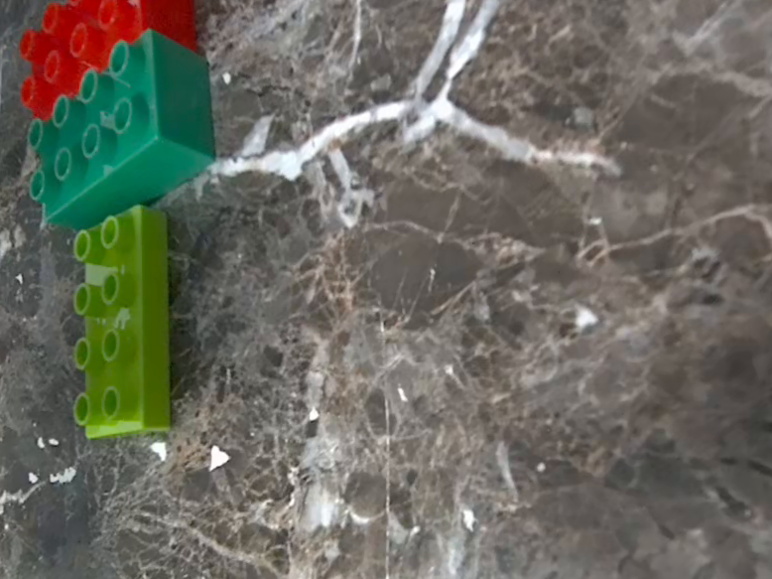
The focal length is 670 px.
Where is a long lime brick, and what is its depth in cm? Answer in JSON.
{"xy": [126, 246], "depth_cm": 20.3}
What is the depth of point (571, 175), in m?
0.13
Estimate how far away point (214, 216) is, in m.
0.20
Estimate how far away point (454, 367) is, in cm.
14.4
